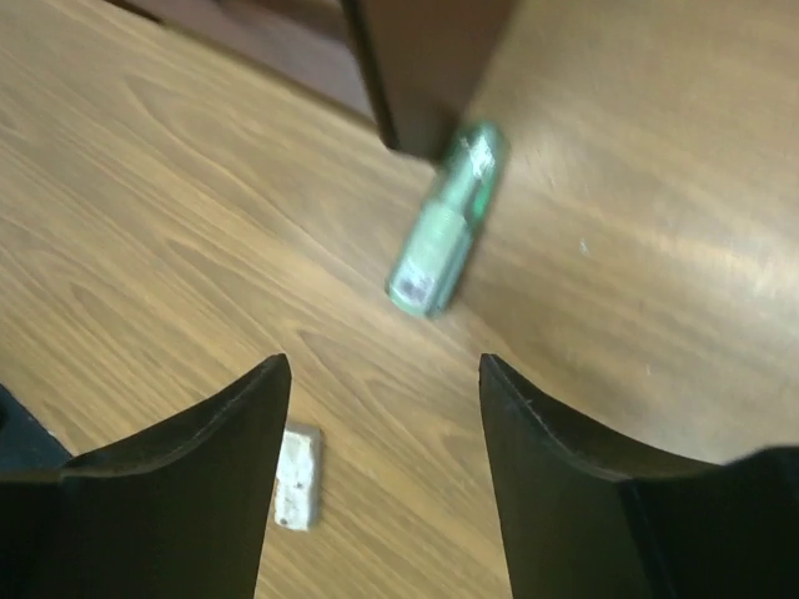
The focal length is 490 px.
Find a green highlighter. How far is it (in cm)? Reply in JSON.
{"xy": [426, 273], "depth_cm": 20.8}
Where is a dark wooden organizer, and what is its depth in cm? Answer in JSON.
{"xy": [403, 63], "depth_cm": 14.4}
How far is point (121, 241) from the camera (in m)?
0.295
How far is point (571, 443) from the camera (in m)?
0.081
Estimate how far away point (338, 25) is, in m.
0.171
